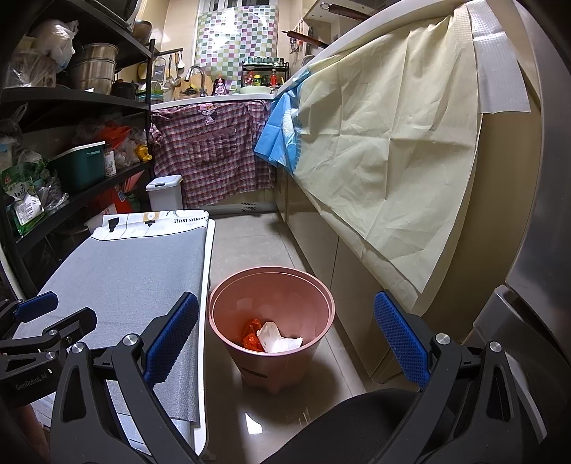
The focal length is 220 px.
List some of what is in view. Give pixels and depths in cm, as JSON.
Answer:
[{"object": "cream cloth", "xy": [393, 149], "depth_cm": 25.2}, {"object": "small white lidded bin", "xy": [165, 192], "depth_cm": 109.7}, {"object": "orange wrapper", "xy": [251, 333], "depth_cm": 52.2}, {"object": "pink bin", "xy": [271, 321], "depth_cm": 57.6}, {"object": "plaid shirt", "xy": [213, 149], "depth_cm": 125.5}]

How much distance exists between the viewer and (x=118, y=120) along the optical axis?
0.920 m

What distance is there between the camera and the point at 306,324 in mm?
523

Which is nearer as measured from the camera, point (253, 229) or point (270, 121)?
point (270, 121)

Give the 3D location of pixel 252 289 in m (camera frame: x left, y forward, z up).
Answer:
(0.081, 0.522, -0.134)

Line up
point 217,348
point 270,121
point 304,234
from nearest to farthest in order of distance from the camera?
point 217,348, point 304,234, point 270,121

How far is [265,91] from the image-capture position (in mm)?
1267

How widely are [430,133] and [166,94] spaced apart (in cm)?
204.4

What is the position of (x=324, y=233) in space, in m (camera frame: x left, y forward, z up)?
(-0.120, 0.667, 0.002)

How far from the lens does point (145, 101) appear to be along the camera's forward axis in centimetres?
97.9

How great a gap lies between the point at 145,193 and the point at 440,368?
1535mm

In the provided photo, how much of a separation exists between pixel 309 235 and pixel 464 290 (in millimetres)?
632

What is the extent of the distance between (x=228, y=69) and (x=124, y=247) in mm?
1800

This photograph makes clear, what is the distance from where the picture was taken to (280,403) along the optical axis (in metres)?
0.441

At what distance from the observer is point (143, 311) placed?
12.50 inches

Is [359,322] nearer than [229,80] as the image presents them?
Yes

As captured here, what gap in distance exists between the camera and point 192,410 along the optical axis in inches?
6.86

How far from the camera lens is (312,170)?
1.799 feet
